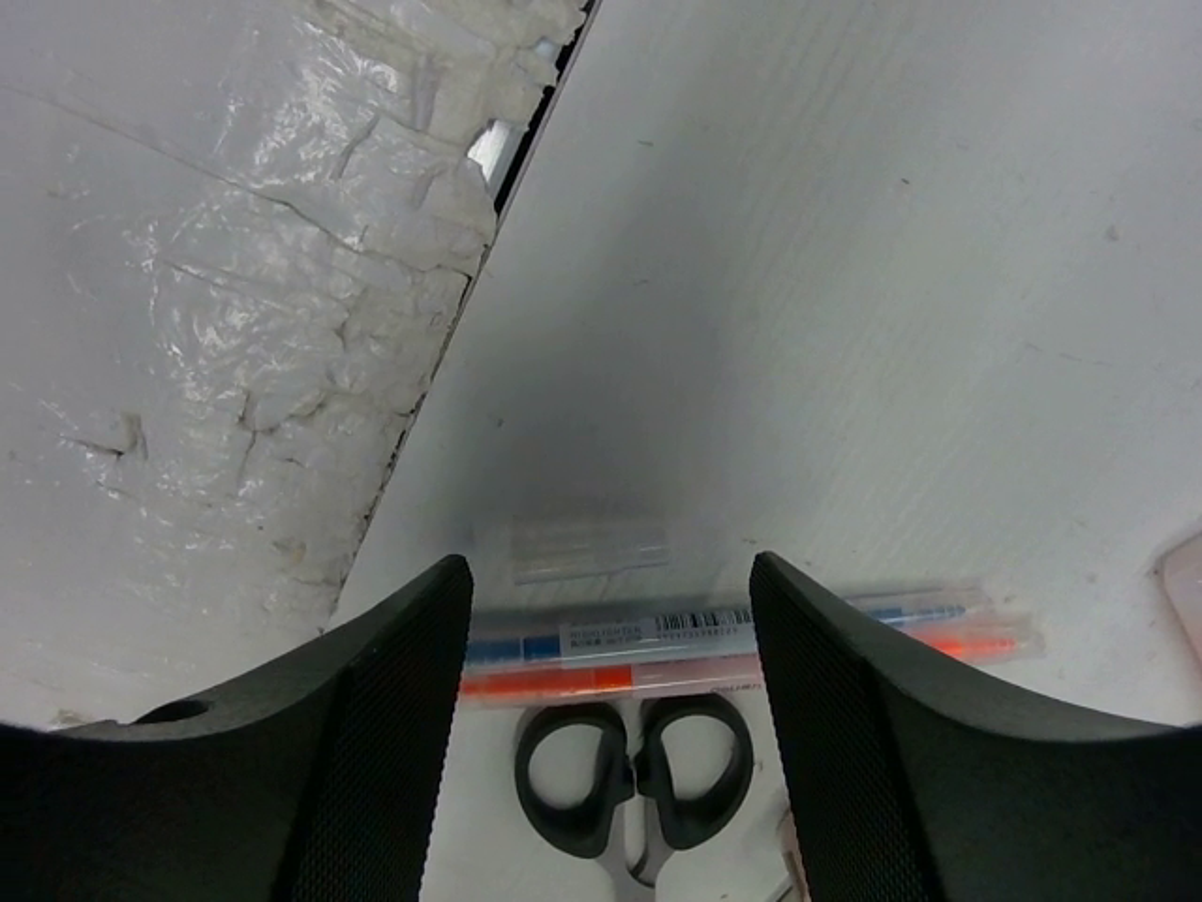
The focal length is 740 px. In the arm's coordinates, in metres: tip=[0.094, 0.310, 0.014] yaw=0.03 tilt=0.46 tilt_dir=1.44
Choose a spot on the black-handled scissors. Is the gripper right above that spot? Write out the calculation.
Black-handled scissors: pixel (586, 831)
Where the gripper would land: (605, 528)
Offset right in the picture ≈ -0.006 m
Offset up in the picture ≈ -0.086 m
Picture right, in the arm's axes = (cos(yaw), sin(yaw)) = (cos(0.03), sin(0.03)) = (1.000, 0.030)
Picture up, in the arm's axes = (-sin(yaw), cos(yaw)) = (-0.030, 1.000)
Move = offset right × picture right + offset up × picture up = -0.006 × (1.000, 0.030) + (-0.086) × (-0.030, 1.000) = (-0.003, -0.086) m
New position = tip + move = (0.094, 0.310) + (-0.003, -0.086) = (0.091, 0.224) m
Distance to move = √((-0.003)² + (-0.086)²) = 0.086 m
Lined up (within 0.02 m)? 0.086 ≥ 0.02, so no
